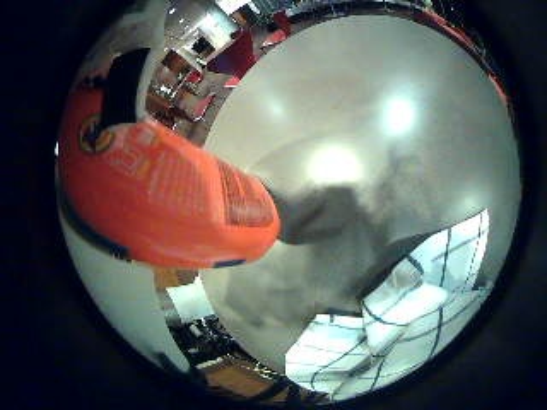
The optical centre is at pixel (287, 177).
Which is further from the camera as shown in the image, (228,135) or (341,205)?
(228,135)

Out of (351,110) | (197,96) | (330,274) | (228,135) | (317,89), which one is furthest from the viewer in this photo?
(197,96)

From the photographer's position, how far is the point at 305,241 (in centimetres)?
11.5

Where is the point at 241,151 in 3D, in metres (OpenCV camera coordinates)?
(-0.073, -0.032, 0.194)

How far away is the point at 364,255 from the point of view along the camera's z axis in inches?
3.51

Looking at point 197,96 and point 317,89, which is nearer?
point 317,89

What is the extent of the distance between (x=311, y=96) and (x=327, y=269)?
0.21 meters

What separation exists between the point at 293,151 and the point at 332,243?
0.352 feet

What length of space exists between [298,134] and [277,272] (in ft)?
0.53

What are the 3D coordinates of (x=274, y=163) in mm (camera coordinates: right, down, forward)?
(-18, -11, 158)

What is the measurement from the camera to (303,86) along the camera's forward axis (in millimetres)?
182

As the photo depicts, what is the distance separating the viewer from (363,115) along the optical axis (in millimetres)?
127

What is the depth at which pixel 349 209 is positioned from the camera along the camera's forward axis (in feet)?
0.35

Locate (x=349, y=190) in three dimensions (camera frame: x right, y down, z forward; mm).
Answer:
(56, 17, 113)

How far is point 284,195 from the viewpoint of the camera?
0.14 meters

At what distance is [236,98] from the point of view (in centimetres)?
26.8

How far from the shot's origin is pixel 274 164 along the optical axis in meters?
0.16

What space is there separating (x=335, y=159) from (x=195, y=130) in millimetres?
2975

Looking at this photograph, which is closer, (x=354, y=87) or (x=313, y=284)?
(x=313, y=284)

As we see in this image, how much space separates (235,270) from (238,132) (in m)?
0.22

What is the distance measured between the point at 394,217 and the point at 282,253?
0.11m

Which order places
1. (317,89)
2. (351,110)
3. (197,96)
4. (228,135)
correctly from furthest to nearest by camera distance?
(197,96) > (228,135) > (317,89) > (351,110)

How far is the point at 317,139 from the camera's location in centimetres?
14.3
